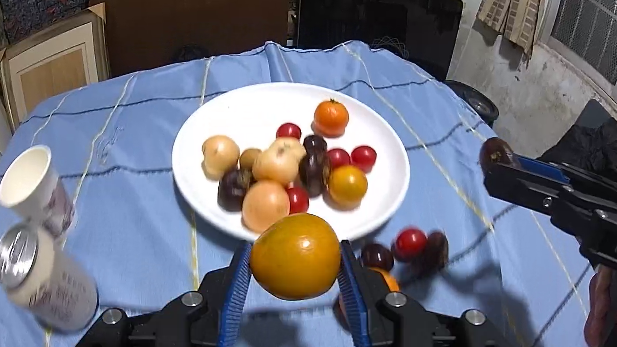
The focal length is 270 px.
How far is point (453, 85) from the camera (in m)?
1.274
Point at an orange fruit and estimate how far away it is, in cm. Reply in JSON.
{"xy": [296, 255], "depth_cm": 9.6}
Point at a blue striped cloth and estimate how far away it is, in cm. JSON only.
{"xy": [121, 200], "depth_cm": 25.2}
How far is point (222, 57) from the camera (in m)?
0.488
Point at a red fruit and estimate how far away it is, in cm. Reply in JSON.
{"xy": [409, 244], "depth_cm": 22.5}
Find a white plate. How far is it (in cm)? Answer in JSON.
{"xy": [204, 121], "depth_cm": 31.4}
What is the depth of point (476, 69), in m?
1.265
